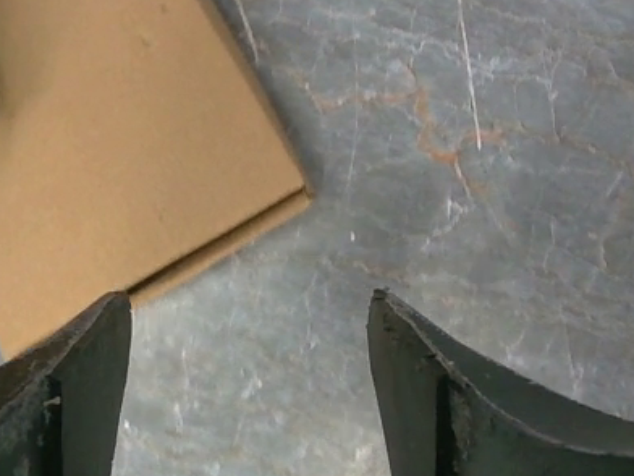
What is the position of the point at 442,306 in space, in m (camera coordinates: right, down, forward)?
(0.047, 0.026, 0.247)

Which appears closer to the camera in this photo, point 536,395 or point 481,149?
point 536,395

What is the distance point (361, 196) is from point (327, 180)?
0.014m

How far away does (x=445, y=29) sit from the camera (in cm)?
23.7

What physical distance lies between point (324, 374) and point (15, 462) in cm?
18.4

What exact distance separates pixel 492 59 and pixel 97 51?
14.2cm

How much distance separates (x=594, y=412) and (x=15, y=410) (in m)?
0.076

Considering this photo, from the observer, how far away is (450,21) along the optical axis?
0.776ft

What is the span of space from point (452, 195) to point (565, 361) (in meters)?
0.075

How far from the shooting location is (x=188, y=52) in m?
0.211

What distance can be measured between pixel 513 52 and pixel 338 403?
148 millimetres

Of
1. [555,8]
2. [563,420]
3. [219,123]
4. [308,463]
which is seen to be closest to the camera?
[563,420]

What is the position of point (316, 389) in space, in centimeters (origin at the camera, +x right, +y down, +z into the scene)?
(-0.1, 6.0, 25.4)

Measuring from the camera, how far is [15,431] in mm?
75

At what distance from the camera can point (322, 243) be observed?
9.76 inches

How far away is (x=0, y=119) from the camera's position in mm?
216

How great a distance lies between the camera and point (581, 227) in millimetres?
240

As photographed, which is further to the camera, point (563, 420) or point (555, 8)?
point (555, 8)

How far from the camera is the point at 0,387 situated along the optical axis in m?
0.087

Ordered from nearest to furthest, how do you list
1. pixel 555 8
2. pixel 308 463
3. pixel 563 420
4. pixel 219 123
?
pixel 563 420 < pixel 219 123 < pixel 555 8 < pixel 308 463

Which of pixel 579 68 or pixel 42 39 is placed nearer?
pixel 42 39

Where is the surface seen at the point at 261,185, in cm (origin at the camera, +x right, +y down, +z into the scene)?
(-1.9, -1.8, 21.3)

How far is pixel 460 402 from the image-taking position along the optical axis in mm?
91
